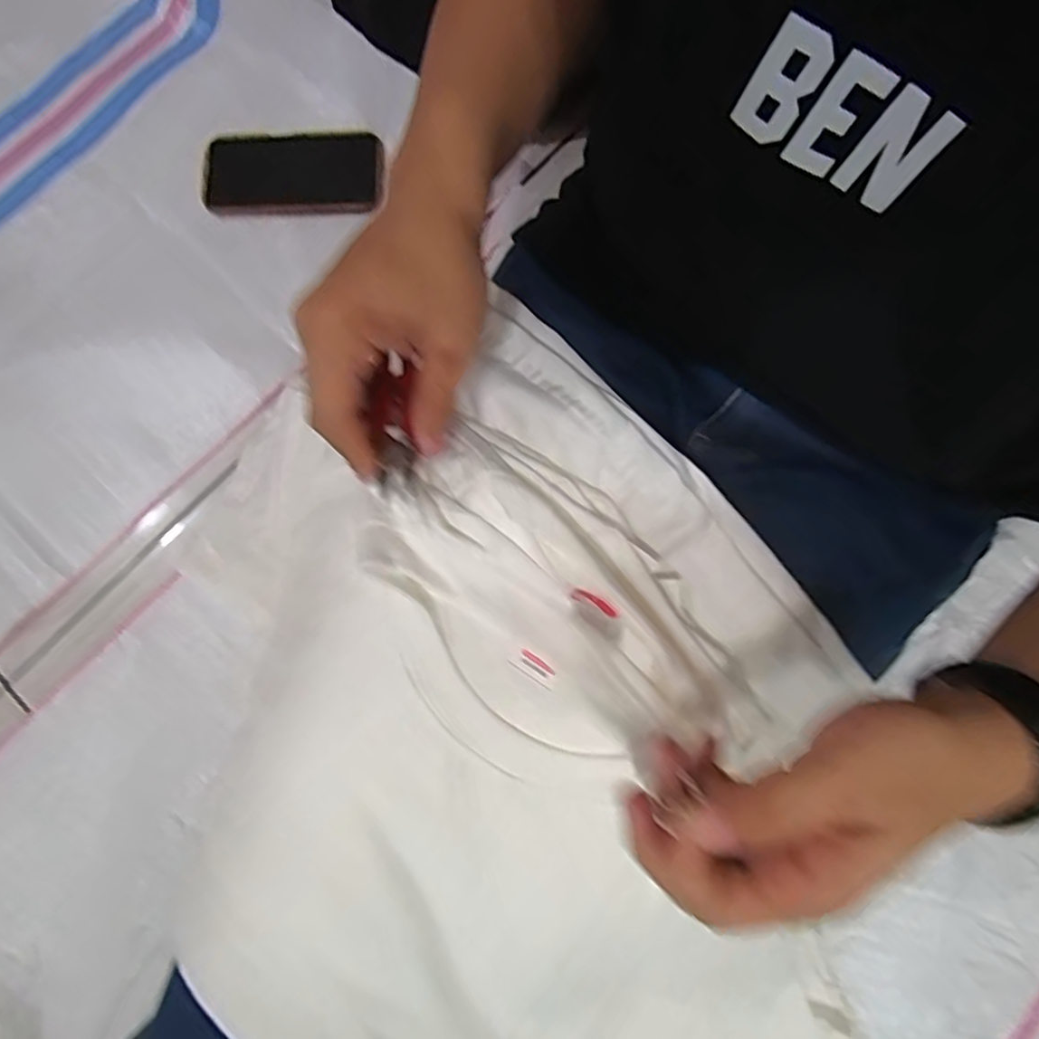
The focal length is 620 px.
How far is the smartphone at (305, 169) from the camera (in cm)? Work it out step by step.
Opposite edges: (203, 175), (384, 172)
Physical size across the line of sight ≈ 17.4 cm
Size in the image = √((384 − 203)² + (175 − 172)²) = 181 px
Depth = focal length × physical size / size in the image = 620 × 17.4 / 181 = 59.6 cm
